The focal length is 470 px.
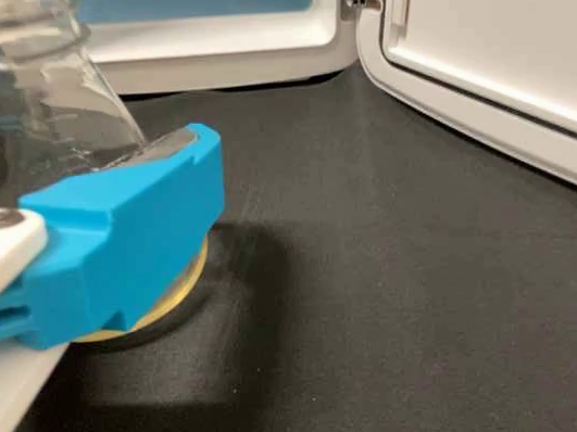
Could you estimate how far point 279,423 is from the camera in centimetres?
15.8

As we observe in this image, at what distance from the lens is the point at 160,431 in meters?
0.160

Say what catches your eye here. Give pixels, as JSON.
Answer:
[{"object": "flask", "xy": [37, 81]}]

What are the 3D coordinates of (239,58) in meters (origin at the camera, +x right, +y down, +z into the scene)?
(-0.036, -0.116, 0.347)

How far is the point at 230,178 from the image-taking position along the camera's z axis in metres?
0.267

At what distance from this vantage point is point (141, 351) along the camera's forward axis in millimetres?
184

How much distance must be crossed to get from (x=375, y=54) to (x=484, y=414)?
24.3cm

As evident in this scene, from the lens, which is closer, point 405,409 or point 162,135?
point 405,409

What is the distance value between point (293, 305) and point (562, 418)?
0.099 metres

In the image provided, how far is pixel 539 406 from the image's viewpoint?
0.155m

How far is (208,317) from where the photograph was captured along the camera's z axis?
193mm

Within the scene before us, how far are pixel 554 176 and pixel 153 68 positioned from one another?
27.1 centimetres

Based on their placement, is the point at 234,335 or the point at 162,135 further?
the point at 162,135

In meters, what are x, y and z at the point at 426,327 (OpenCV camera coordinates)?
(0.053, 0.043, 0.181)

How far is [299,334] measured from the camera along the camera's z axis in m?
0.183

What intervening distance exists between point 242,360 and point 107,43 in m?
0.290

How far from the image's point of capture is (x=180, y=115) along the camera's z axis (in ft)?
1.081

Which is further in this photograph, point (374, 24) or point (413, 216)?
point (374, 24)
